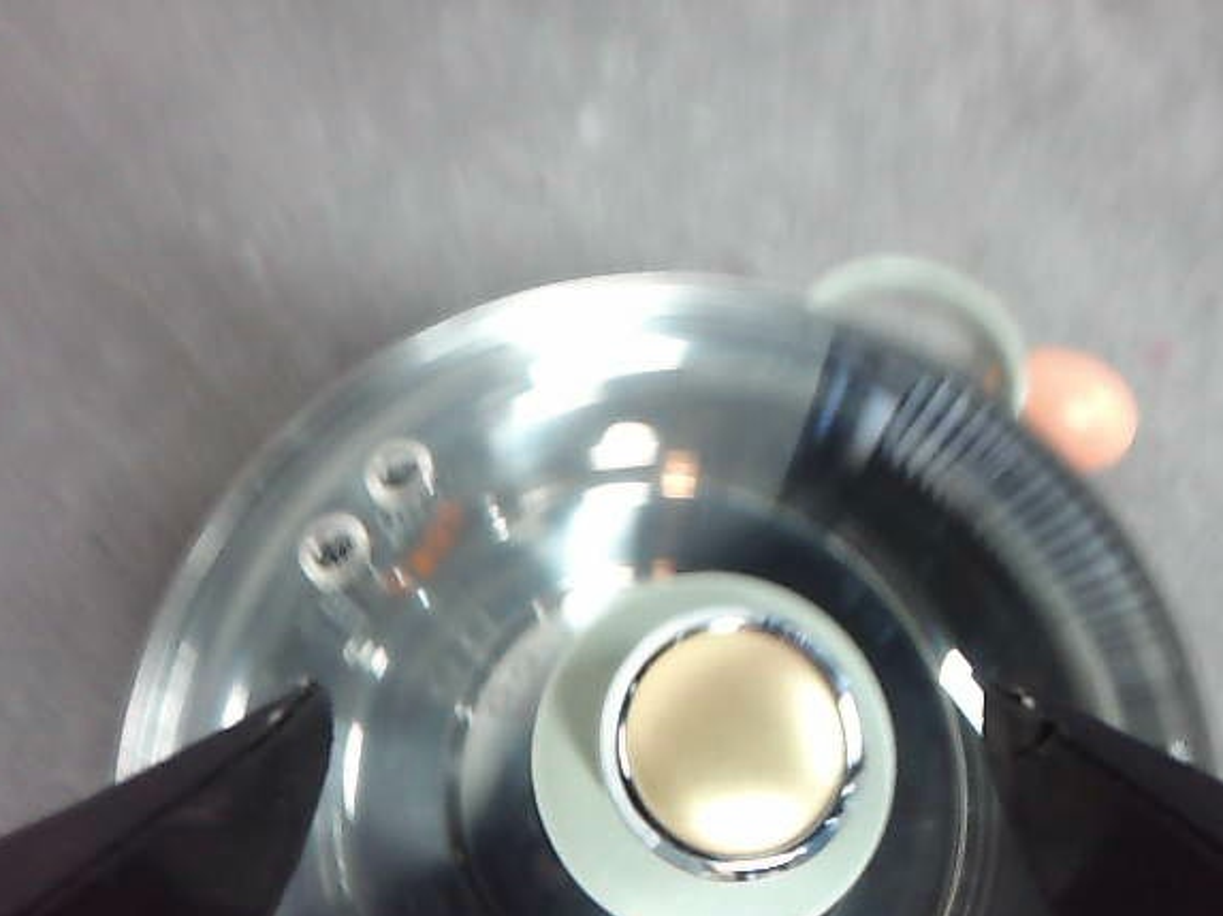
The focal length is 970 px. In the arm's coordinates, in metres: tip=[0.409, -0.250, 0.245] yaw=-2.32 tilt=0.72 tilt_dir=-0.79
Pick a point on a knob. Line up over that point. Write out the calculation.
Knob: pixel (718, 754)
Spot straight below the gripper: (650, 748)
Gap right in the picture ≈ 0.011 m
Gap up in the picture ≈ 0.000 m
Picture right, in the arm's axes = (cos(yaw), sin(yaw)) = (cos(-2.32), sin(-2.32)) = (-0.681, -0.732)
Picture up, in the arm's axes = (-sin(yaw), cos(yaw)) = (0.732, -0.681)
Move = gap right * picture right + gap up * picture up = 0.011 * (-0.681, -0.732) + 0.000 * (0.732, -0.681) = (-0.007, -0.008) m
Goal = tip + move = (0.409, -0.250) + (-0.007, -0.008) = (0.402, -0.258) m
Distance to move = sqrt((-0.007)^2 + (-0.008)^2) = 0.011 m
Lined up already (within 0.02 m)? 0.011 < 0.02, so yes
